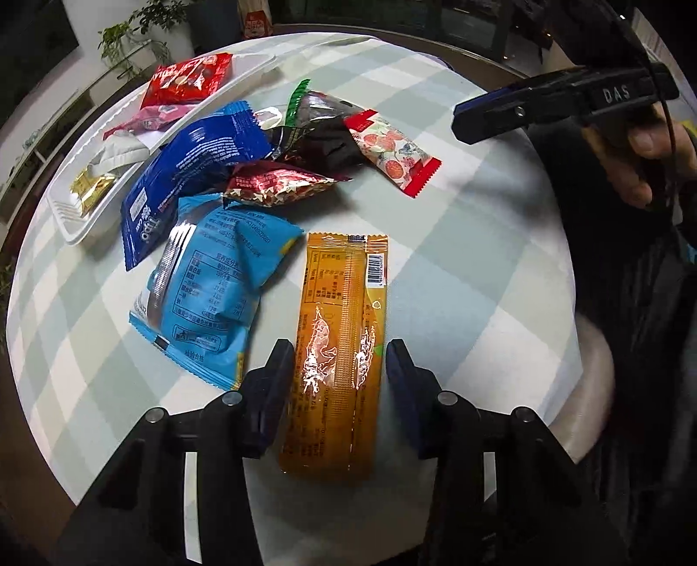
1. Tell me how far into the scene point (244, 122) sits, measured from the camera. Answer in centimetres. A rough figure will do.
16 centimeters.
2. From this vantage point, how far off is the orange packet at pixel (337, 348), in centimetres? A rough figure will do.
13 centimeters.
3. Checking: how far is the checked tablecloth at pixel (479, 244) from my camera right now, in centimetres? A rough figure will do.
16 centimeters.
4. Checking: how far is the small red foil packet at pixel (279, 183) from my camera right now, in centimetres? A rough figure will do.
15 centimeters.
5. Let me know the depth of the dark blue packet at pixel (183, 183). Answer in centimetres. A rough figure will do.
15 centimeters.
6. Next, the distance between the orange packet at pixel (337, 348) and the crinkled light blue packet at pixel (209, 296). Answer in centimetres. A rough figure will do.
7 centimeters.
